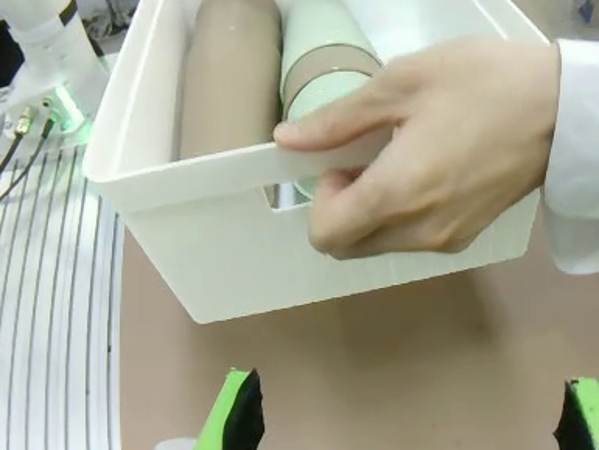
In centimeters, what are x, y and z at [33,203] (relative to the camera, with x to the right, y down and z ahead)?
(-43.5, -3.3, 84.1)

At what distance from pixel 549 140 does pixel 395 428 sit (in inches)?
12.30

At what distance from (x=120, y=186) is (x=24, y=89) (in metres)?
0.74

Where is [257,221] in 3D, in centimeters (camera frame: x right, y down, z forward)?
(-2.3, -0.2, 30.4)

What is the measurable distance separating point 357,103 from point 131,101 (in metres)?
0.17

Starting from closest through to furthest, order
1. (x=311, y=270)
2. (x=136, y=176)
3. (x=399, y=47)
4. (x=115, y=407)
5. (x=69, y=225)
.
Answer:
(x=136, y=176), (x=311, y=270), (x=399, y=47), (x=115, y=407), (x=69, y=225)

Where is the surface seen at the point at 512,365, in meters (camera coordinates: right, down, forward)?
(0.190, 0.128, 0.468)

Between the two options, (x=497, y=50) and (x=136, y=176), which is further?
(x=136, y=176)

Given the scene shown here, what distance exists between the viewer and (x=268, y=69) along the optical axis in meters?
0.44

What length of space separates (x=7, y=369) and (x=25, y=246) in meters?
0.20

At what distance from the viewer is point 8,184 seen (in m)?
0.87

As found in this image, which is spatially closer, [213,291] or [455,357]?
[213,291]

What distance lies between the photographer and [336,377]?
0.49 m

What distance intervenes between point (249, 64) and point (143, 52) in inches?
3.36

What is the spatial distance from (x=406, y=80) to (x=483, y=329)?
0.33 metres

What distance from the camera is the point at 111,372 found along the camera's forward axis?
0.66 meters

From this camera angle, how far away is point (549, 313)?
19.33 inches

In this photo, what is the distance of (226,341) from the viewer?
0.52 meters

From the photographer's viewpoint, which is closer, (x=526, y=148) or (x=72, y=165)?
(x=526, y=148)

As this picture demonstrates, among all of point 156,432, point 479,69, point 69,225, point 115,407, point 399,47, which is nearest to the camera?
point 479,69

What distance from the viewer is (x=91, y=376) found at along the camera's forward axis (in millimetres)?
664

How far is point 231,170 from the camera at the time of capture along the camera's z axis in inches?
10.71

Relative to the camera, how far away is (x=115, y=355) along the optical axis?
67.6 centimetres
